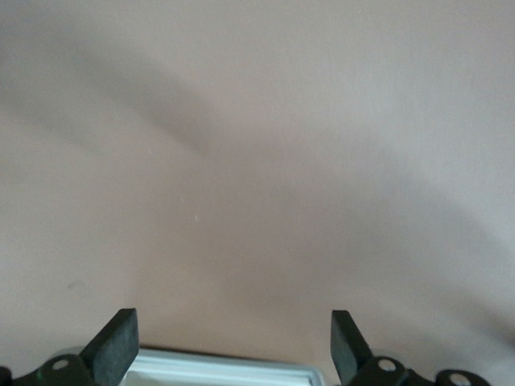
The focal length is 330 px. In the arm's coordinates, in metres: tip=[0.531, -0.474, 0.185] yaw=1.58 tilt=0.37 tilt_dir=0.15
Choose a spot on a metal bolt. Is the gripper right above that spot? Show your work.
Metal bolt: pixel (458, 378)
Where the gripper would land: (233, 183)
Offset right in the picture ≈ 0.067 m
Offset up in the picture ≈ 0.037 m, ignoring height (the point only appears below the landing spot because of the viewpoint)
Picture right, in the arm's axes = (cos(yaw), sin(yaw)) = (cos(1.58), sin(1.58)) = (-0.009, 1.000)
Picture up, in the arm's axes = (-sin(yaw), cos(yaw)) = (-1.000, -0.009)
Move = offset right × picture right + offset up × picture up = 0.067 × (-0.009, 1.000) + 0.037 × (-1.000, -0.009) = (-0.038, 0.067) m
New position = tip + move = (0.531, -0.474) + (-0.038, 0.067) = (0.493, -0.407) m
Length of the move = √((-0.038)² + 0.067²) = 0.077 m
Lined up (within 0.02 m)? 0.077 ≥ 0.02, so no
